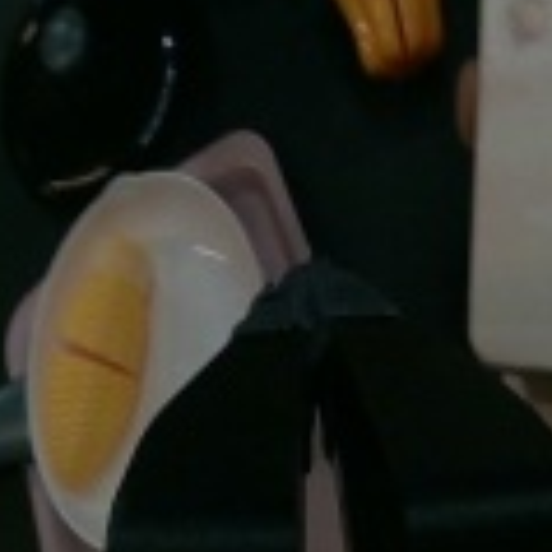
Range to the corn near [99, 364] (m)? 0.330
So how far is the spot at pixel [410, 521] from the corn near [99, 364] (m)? 0.271
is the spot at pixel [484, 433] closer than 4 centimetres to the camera No
